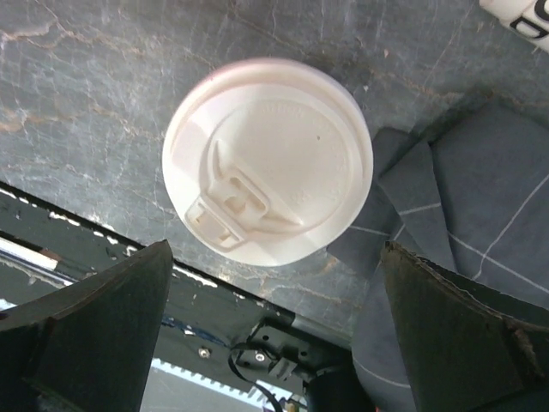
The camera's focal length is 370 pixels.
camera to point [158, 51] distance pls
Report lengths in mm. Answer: 242 mm
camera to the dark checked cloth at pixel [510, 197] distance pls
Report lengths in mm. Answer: 227 mm
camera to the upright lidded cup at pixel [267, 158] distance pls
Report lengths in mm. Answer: 145 mm
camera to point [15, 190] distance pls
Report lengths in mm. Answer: 295 mm
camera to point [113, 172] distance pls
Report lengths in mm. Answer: 283 mm
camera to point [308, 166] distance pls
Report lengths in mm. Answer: 146 mm
